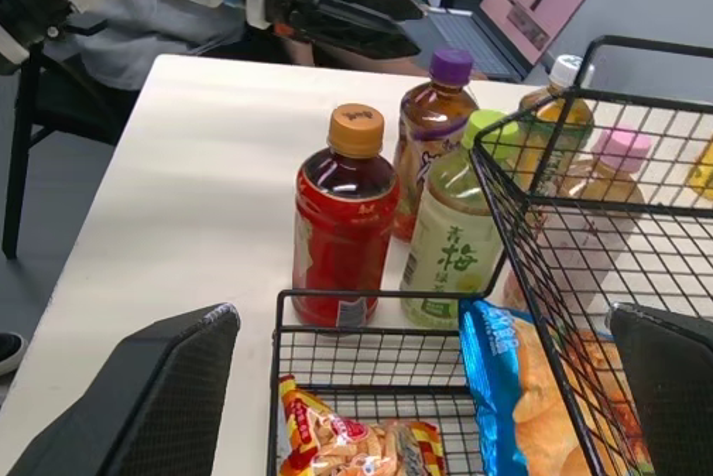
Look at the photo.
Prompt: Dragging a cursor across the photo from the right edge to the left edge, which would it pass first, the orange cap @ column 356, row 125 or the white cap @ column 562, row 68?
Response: the white cap

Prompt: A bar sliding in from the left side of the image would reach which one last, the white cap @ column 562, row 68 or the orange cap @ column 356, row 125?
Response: the white cap

